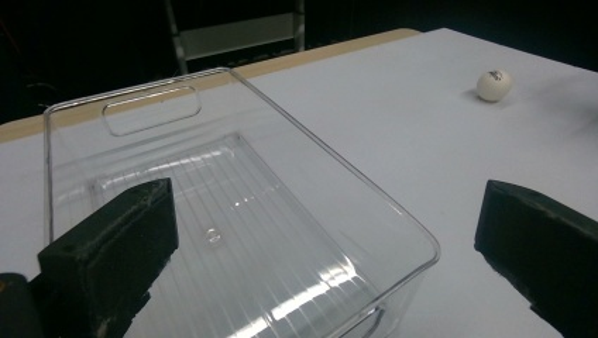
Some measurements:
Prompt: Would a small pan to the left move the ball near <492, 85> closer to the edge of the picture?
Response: yes

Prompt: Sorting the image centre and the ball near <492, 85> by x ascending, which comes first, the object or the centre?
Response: the centre

